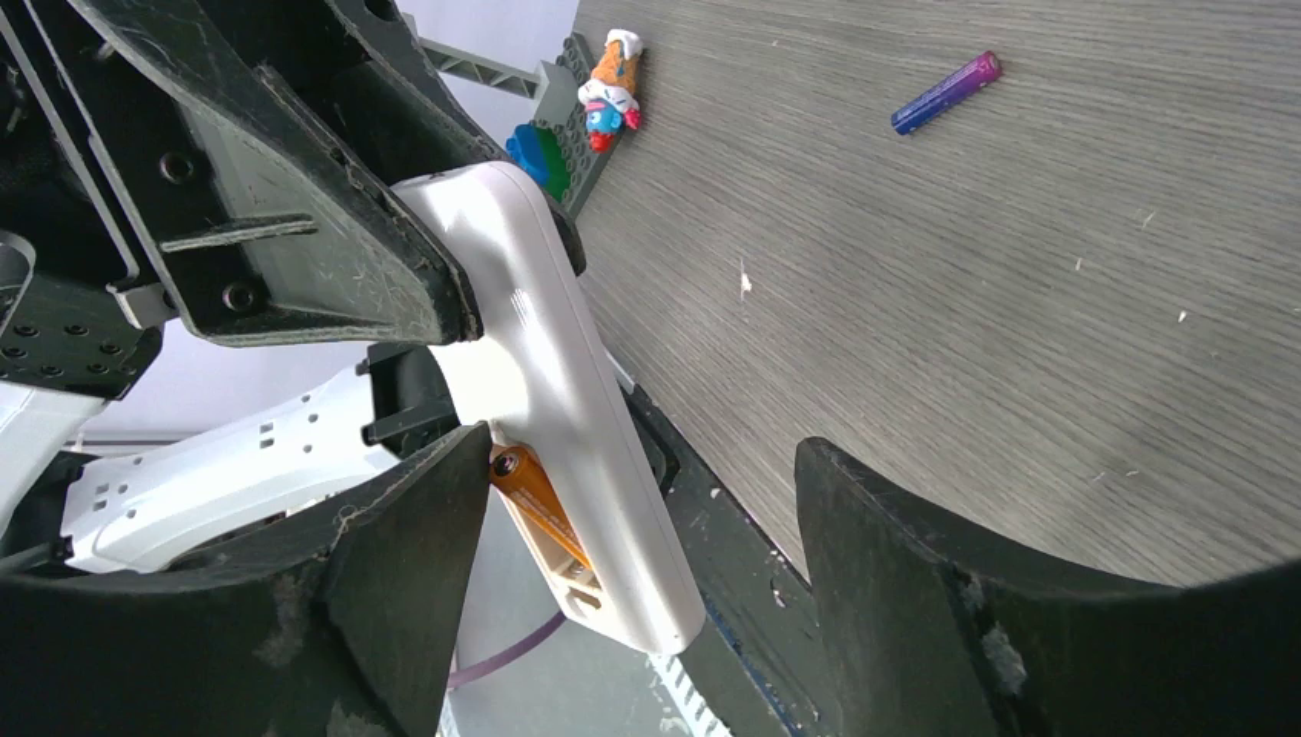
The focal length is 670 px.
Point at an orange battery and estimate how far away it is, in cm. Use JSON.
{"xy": [517, 472], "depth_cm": 14.9}
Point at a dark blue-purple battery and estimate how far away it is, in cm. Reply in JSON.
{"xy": [964, 83], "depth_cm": 25.1}
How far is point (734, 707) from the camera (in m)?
0.342
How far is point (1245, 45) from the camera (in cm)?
19.0
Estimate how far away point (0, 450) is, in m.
0.279
